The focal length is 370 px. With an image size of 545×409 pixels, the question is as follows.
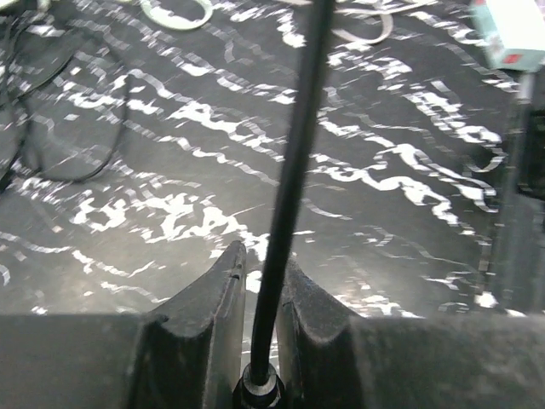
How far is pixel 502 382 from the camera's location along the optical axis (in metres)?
0.03

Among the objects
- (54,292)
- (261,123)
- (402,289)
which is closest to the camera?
(54,292)

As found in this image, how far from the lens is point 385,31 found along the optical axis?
45.8 centimetres

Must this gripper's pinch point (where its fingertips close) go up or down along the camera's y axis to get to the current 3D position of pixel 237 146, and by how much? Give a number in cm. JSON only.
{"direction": "up", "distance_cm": 7.5}

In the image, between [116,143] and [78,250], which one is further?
[116,143]

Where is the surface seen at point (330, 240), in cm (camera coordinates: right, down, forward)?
(5.2, 3.2, 33.0)

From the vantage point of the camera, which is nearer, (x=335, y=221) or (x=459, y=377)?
(x=459, y=377)

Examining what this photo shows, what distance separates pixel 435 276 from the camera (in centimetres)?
32.9

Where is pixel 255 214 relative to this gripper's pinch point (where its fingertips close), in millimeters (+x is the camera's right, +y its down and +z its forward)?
(-10, -10, 183)

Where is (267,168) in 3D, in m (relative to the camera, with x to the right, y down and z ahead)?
(-0.005, -0.035, 0.354)

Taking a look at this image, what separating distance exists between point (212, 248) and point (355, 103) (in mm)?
223

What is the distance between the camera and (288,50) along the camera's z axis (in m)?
0.42

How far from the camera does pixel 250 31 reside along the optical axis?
43.0 centimetres

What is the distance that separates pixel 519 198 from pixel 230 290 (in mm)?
389

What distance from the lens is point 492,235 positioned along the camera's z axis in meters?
0.36

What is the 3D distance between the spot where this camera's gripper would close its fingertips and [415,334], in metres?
0.12

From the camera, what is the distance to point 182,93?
0.38 meters

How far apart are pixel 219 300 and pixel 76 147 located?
0.31 m

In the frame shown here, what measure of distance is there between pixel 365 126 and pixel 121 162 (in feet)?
0.81

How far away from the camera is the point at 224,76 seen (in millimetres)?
396

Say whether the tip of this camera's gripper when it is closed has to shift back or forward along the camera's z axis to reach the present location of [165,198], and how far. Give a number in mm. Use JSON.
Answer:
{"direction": "forward", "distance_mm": 177}

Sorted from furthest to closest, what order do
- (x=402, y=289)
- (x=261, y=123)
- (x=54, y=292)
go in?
(x=261, y=123) → (x=402, y=289) → (x=54, y=292)

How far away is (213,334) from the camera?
0.06 metres

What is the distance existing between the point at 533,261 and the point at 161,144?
14.59 inches

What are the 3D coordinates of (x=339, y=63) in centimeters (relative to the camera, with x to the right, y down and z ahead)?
(7.7, -16.2, 42.6)

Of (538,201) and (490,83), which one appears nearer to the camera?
(538,201)

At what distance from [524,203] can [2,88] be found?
534 millimetres
